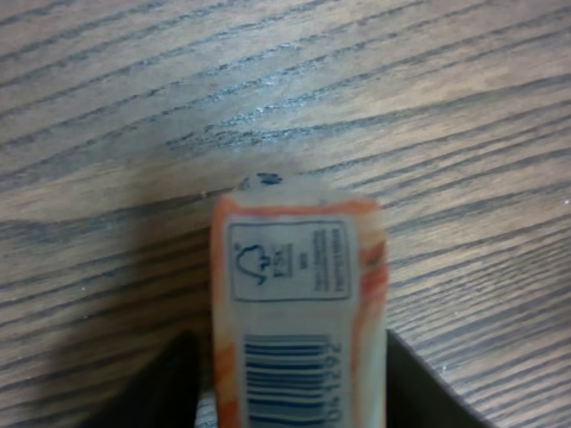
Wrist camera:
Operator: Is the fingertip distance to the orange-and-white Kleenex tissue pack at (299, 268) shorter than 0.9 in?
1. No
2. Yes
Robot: 1
